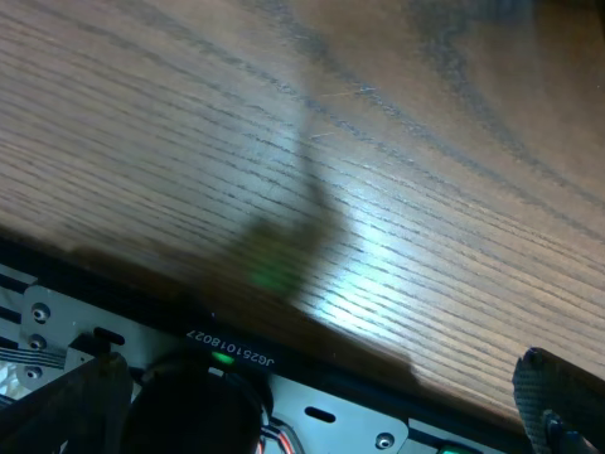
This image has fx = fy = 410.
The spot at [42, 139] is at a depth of 203 millimetres.
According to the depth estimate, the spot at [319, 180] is 190 millimetres from the camera.
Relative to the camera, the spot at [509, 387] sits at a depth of 214 millimetres.
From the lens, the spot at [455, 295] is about 200 millimetres away.
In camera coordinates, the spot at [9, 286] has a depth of 216 millimetres.
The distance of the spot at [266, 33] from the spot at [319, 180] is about 66 millimetres.
